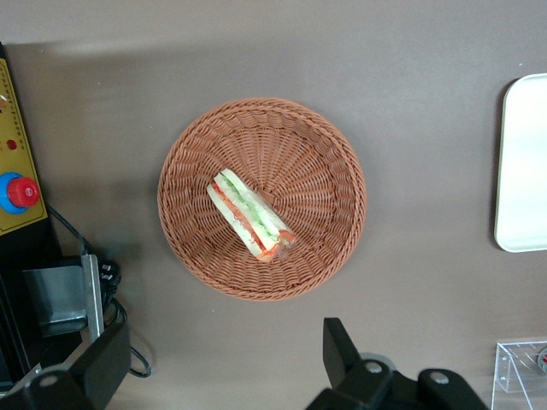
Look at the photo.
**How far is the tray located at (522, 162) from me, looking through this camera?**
49.6 cm

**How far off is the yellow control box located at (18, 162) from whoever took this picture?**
47.5 cm

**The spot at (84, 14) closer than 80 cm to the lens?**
Yes

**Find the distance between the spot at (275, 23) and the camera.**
45.9 cm

